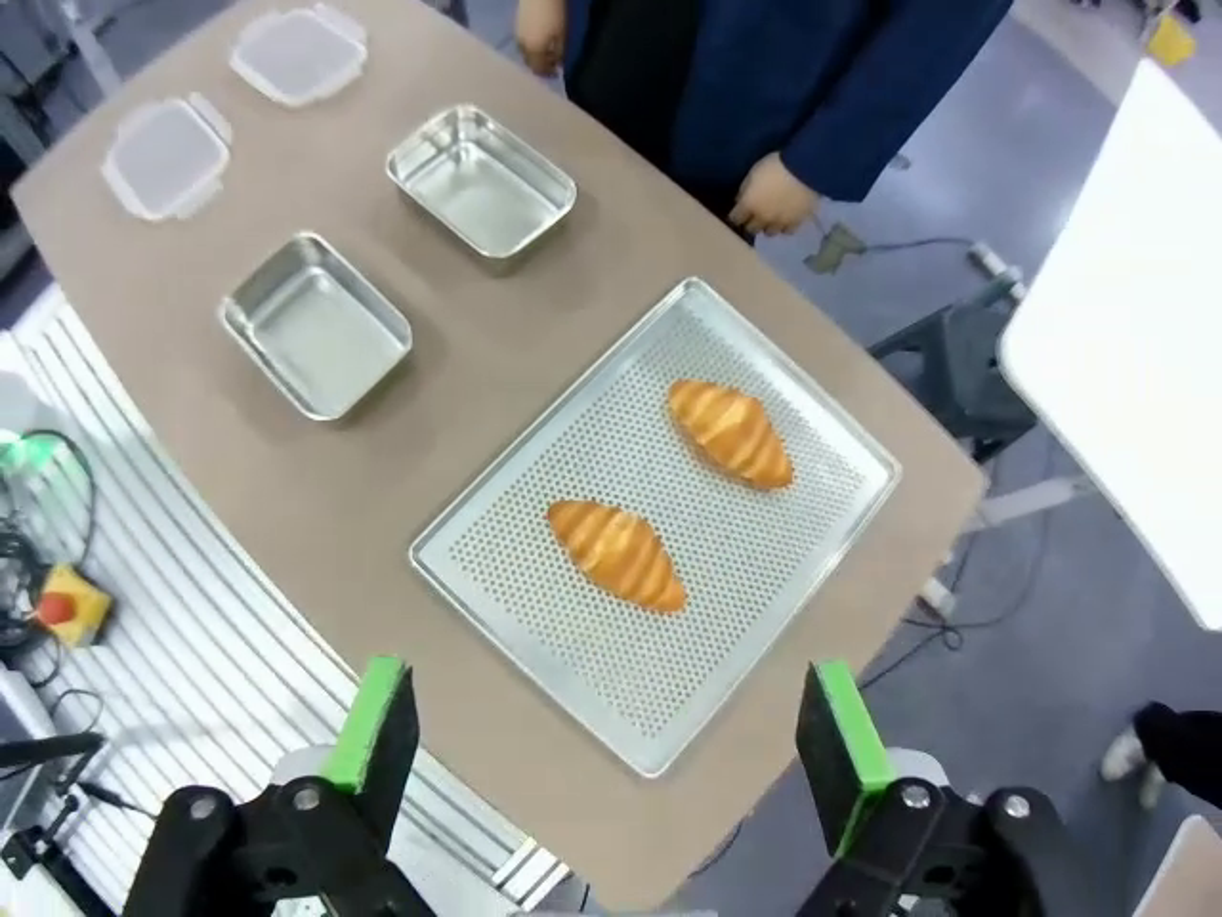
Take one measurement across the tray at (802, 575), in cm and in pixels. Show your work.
Real span ≈ 31.1 cm
Opposite edges: (544, 412), (782, 632)
Span in pixels = √((782 - 544)² + (632 - 412)²) = 324 px
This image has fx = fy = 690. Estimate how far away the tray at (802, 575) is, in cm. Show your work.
Depth = focal length × real span / span in pixels = 690 × 31.1 / 324 = 66.2 cm
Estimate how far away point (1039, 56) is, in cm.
227.3
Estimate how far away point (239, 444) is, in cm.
61.4
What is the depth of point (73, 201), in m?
0.65
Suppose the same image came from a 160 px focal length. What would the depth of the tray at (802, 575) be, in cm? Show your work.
Depth = focal length × real span / span in pixels = 160 × 31.1 / 324 = 15.4 cm
